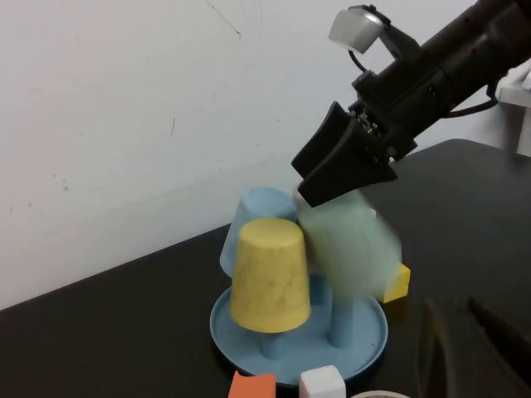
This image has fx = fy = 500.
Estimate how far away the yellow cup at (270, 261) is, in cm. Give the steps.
True size: about 10.8 cm
Endpoints: (270, 218), (270, 332)
Apparent size = 332 - 218 = 114 px
Distance from the camera = focal length * true size / apparent size = 500 * 10.8 / 114 = 47.4 cm
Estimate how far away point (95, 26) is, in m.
0.577
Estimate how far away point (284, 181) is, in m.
0.884
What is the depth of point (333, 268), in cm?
49.1
